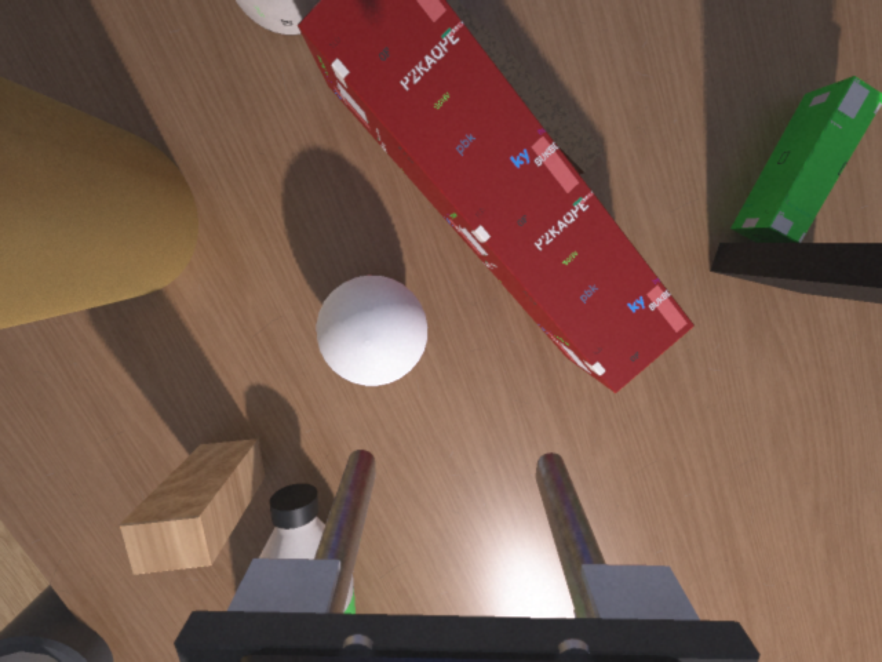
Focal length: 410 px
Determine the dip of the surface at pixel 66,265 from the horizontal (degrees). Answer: 89 degrees.
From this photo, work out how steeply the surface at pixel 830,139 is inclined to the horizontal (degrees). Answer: 1 degree.
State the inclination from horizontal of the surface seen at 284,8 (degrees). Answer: 90 degrees.
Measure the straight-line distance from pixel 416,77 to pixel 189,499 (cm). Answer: 24.8 cm.
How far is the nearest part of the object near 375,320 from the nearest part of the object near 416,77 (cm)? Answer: 4.7 cm.
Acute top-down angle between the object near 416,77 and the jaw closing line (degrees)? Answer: 47 degrees.
